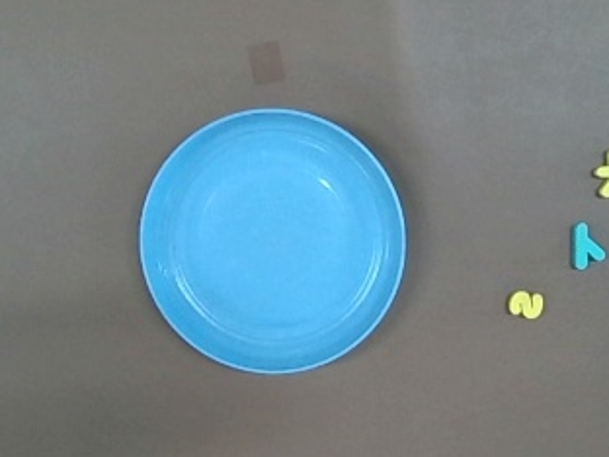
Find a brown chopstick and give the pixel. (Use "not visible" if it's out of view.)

not visible

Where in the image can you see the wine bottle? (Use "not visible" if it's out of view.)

not visible

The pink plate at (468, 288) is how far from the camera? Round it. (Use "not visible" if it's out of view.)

not visible

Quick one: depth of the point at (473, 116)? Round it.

Estimated at 22 inches.

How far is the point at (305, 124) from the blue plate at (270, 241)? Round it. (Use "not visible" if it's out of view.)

Roughly 4 inches in a straight line.

